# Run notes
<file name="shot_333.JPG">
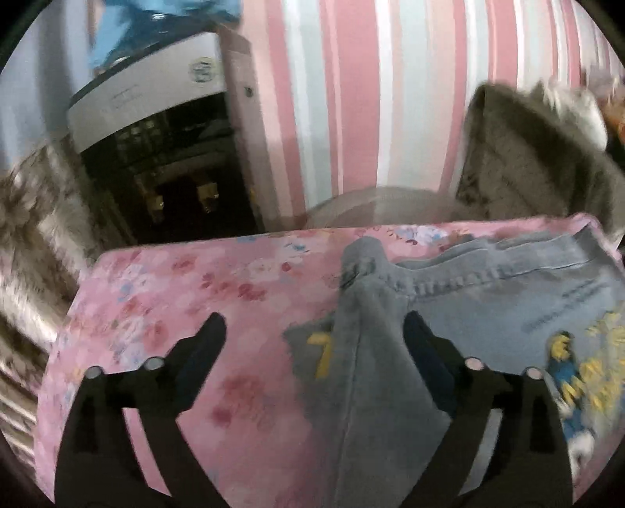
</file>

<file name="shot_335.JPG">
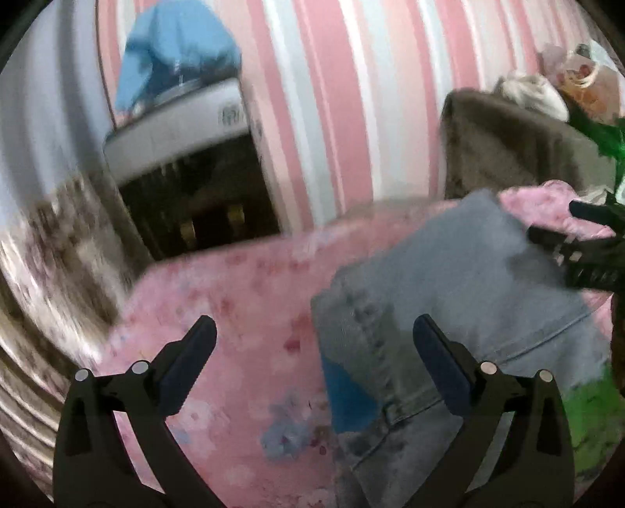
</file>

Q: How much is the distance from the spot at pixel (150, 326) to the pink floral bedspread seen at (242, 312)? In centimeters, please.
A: I get 15.0 cm.
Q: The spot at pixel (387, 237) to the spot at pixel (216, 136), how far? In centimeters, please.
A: approx 36.7 cm
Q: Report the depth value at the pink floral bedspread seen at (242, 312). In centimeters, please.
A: It's 27.2 cm away.
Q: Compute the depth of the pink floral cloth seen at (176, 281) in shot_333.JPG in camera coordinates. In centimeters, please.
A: Maybe 24.7 cm.
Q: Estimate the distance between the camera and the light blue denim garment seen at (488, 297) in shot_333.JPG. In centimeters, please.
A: Its depth is about 16.2 cm.
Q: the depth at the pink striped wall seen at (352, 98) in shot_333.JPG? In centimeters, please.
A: Its depth is about 56.7 cm.
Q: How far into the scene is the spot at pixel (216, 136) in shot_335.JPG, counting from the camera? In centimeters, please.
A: 40.8 cm from the camera.
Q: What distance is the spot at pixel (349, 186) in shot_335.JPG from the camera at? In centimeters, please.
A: About 85.0 cm.
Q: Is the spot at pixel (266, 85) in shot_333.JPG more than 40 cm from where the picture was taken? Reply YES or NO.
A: YES
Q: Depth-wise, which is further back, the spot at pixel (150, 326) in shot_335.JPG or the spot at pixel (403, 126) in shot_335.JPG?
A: My answer is the spot at pixel (403, 126) in shot_335.JPG.
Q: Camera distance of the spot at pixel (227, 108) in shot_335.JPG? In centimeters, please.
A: Looks like 38.0 cm.
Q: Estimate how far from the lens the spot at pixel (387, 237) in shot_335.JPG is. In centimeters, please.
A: I'd say 33.5 cm.
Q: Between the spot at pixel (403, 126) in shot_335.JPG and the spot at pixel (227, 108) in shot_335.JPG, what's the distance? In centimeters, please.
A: That's roughly 61.6 cm.
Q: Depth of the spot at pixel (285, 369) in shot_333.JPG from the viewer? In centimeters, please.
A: 17.3 cm, roughly.
